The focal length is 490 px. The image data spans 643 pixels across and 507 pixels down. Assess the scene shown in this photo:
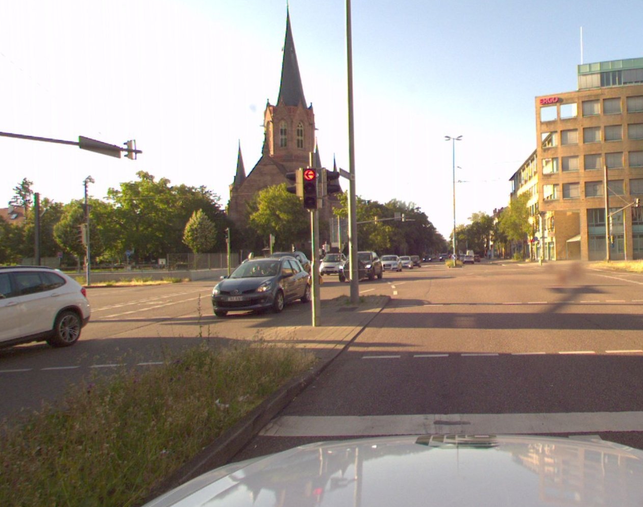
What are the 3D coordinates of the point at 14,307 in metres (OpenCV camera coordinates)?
(-4.78, 0.87, 9.76)

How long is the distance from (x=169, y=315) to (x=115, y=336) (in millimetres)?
3930

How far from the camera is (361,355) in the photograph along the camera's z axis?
24.2 ft

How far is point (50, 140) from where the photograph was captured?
20.8 meters

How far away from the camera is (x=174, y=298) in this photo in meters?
21.8

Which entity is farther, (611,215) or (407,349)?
(611,215)

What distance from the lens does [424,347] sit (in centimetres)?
759

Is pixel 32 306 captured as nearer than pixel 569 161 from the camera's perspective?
Yes

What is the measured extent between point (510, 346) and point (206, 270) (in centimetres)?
3226

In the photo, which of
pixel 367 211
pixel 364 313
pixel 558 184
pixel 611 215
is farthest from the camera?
pixel 367 211

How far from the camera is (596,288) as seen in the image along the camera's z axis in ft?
50.0

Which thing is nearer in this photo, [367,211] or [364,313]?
[364,313]

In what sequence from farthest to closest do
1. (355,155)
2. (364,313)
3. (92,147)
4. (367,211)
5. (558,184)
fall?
(367,211) → (558,184) → (92,147) → (355,155) → (364,313)

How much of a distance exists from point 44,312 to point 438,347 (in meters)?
7.05

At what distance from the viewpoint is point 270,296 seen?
45.1 feet

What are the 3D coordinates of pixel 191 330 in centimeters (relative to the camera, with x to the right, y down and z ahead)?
(-254, 162, 1162)

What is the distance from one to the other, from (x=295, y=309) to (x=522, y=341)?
25.9ft

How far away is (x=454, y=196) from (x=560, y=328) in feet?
155

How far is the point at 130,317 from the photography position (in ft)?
51.5

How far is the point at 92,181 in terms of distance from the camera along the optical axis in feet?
237

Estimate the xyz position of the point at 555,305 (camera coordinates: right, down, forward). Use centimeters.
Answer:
(581, 131, 1132)

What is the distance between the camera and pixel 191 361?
626 centimetres

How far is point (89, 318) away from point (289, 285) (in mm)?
4805
